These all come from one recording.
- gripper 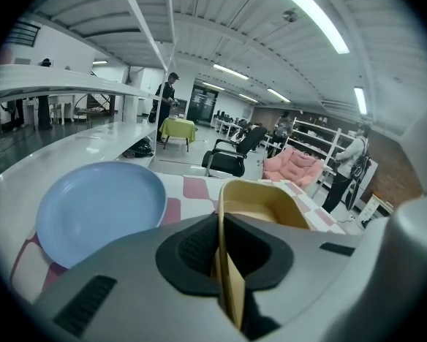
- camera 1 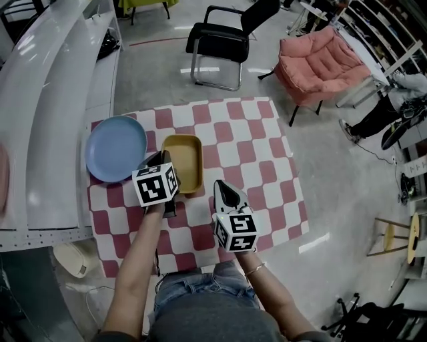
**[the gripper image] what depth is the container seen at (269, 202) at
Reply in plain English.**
About 15.5 centimetres from the camera.

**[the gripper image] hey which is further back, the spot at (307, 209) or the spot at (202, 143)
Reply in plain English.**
The spot at (202, 143) sits farther back.

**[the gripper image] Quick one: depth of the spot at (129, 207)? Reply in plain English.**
About 18.2 centimetres.

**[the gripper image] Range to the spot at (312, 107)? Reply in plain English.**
I'd estimate 326.0 centimetres.

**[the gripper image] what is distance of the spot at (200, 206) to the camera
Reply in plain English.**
It's roughly 24.2 centimetres from the lens.

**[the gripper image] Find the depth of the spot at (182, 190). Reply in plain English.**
The camera is 26.9 centimetres from the spot at (182, 190).

